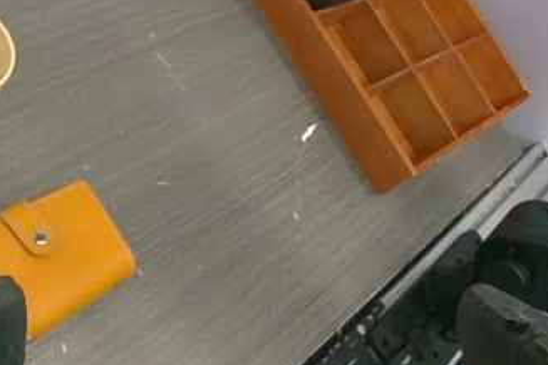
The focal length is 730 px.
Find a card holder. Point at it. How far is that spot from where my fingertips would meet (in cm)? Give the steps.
Where the fingertips would meet: pixel (238, 289), depth ≈ 14.9 cm
Card holder: pixel (51, 243), depth ≈ 46.5 cm
Forward = object depth - fingertip depth = 46.5 - 14.9 = 31.6 cm
Right of the fingertips ≈ -12.6 cm
Down from the fingertips ≈ 0.9 cm
Straight-line distance = sqrt(forward^2 + right^2 + down^2) = sqrt(31.6^2 + (-12.6)^2 + 0.9^2) = 34.0 cm
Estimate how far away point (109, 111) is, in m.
0.555
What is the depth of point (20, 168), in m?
0.498
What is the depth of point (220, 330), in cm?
53.5
